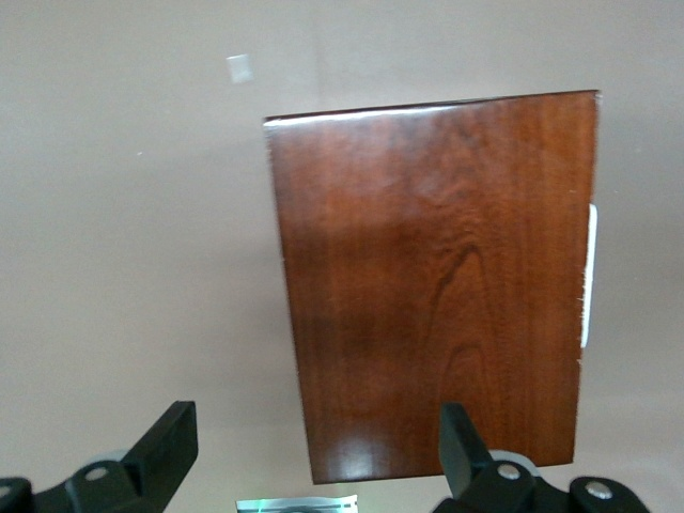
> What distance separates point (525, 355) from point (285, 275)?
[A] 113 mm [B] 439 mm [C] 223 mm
C
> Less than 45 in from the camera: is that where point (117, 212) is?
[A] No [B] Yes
B
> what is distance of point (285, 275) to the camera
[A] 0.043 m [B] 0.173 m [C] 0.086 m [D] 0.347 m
D
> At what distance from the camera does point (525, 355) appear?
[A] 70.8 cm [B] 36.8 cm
B
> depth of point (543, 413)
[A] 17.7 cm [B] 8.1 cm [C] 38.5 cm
C
